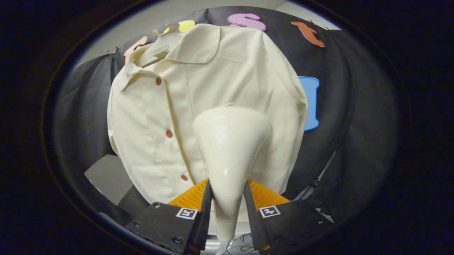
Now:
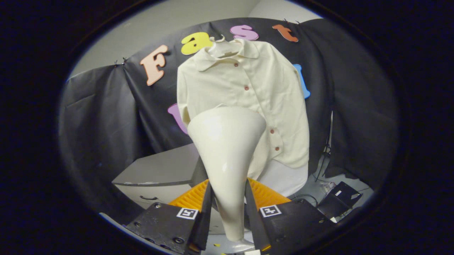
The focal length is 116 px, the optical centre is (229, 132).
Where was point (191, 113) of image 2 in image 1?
[116, 143]
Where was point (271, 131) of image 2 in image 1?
hidden
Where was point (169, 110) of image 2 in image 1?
hidden
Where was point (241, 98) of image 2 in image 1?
[152, 143]
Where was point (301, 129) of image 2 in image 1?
hidden
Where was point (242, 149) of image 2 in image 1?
moved
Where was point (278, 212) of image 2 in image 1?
on the gripper
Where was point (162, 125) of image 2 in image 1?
hidden
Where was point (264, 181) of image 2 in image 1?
hidden
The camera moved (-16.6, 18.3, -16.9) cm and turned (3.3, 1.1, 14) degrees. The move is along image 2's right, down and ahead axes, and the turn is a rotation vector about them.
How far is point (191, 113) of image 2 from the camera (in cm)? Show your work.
In image 1: (116, 143)
Lens distortion: too large to triangulate
Estimated depth ~ 35.2 cm
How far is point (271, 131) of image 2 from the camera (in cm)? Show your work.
In image 1: hidden, so can't triangulate
Estimated depth ~ 36.7 cm
